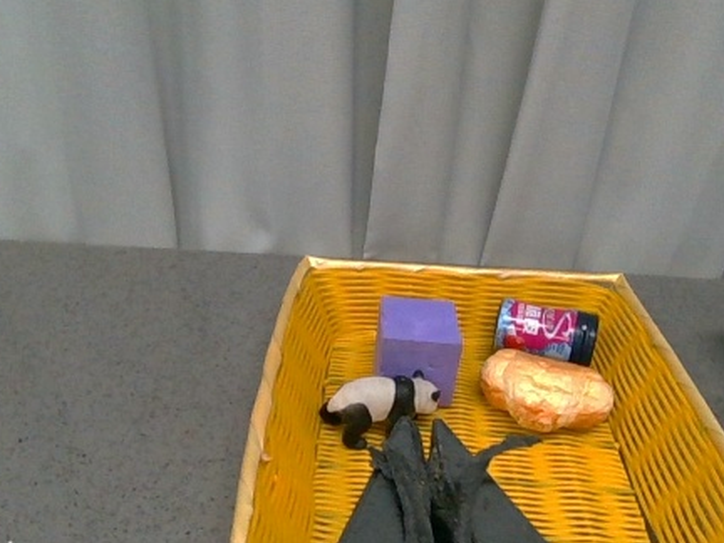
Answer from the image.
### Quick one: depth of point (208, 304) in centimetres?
~63.3 centimeters

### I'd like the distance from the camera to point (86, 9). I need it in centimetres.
~59.4 centimeters

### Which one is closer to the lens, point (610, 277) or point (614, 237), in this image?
point (610, 277)

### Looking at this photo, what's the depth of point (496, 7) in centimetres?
~60.1 centimeters

